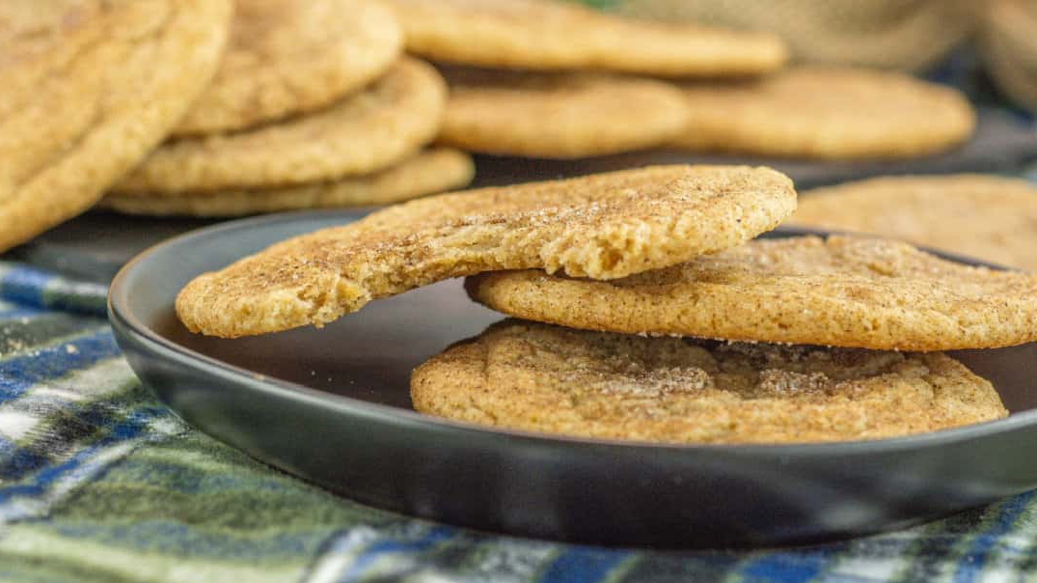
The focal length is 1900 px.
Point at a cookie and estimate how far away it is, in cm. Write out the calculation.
Position in the image: (492, 240)
Edge pixels: (177, 300), (788, 189)
Size in the image = √((788 - 177)² + (300 - 189)²) = 621 px
Real size ≈ 8.7 cm
Distance = focal length · real size / size in the image = 1900 · 8.7 / 621 = 26.6 cm
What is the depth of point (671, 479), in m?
0.24
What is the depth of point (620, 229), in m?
0.25
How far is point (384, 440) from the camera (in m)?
0.25
